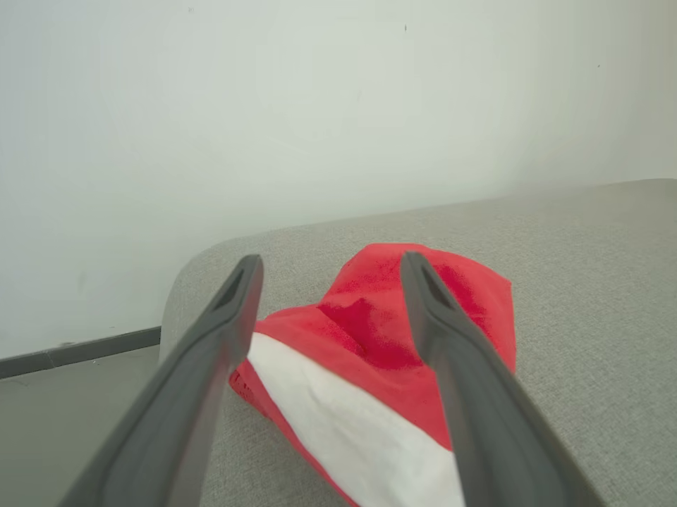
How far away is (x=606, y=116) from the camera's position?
842mm

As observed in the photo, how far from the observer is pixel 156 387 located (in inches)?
2.52

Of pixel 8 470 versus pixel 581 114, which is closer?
pixel 8 470

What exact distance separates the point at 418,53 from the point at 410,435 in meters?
0.643

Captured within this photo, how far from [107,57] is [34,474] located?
25.43 inches

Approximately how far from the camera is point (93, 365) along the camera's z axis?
0.675 meters

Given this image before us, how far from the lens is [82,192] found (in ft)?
1.768

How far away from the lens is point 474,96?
2.302 feet

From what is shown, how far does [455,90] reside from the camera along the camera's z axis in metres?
0.683

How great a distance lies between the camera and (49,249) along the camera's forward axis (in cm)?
55.8

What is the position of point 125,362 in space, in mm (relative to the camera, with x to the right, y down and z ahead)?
(-448, 229, 688)

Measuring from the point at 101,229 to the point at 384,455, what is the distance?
0.623 m

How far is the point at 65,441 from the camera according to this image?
537 millimetres

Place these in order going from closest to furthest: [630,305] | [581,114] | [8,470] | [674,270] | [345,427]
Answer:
[345,427] < [630,305] < [674,270] < [8,470] < [581,114]

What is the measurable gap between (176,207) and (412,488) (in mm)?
595

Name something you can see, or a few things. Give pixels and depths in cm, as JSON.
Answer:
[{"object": "shorts", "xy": [369, 352], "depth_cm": 19.0}, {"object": "seat", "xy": [601, 281], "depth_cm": 36.8}]

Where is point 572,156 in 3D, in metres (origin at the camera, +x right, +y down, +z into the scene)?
(0.552, -0.228, 0.874)

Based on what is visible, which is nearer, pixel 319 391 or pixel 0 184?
pixel 319 391
